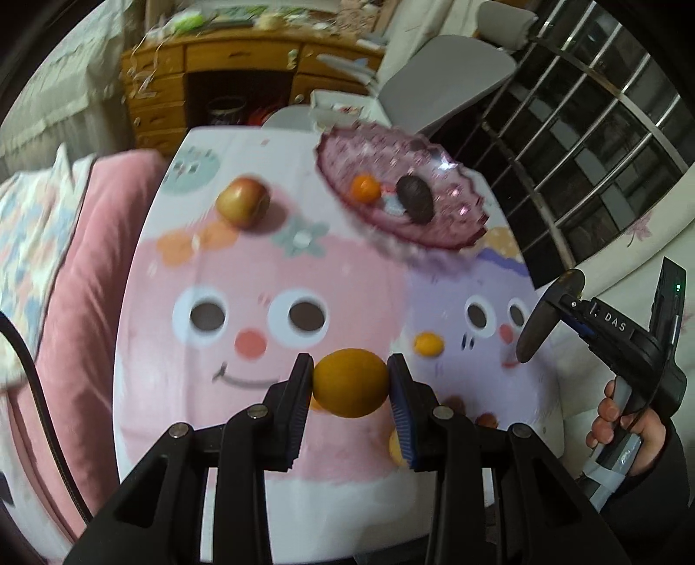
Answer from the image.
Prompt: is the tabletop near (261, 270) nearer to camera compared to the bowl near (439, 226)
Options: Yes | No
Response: Yes

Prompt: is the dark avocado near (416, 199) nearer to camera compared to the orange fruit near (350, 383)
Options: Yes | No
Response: No

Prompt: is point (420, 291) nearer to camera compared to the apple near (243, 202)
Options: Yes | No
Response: No

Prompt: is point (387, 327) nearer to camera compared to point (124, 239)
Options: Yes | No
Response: Yes

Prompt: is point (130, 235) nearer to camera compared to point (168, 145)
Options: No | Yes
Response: Yes

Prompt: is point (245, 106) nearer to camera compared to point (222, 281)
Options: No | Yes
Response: No

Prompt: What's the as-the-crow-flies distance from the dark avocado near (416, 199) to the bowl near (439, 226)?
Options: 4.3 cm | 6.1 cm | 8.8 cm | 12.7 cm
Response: 6.1 cm

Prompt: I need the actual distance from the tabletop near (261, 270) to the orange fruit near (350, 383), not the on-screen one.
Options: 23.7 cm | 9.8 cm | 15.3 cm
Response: 23.7 cm

